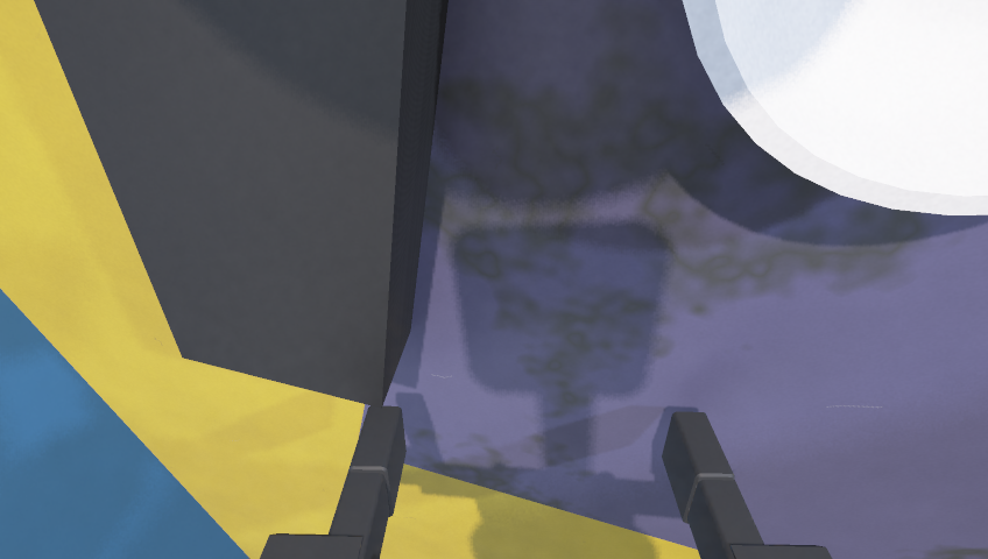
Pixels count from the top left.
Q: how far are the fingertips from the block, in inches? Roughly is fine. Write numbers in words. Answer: Four inches
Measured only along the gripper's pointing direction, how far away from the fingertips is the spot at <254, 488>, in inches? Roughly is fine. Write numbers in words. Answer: Two inches
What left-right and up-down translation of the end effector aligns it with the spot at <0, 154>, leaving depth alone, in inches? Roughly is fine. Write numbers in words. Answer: Left five inches / up three inches
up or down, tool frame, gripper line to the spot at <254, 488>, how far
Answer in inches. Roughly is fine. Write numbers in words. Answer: Down four inches
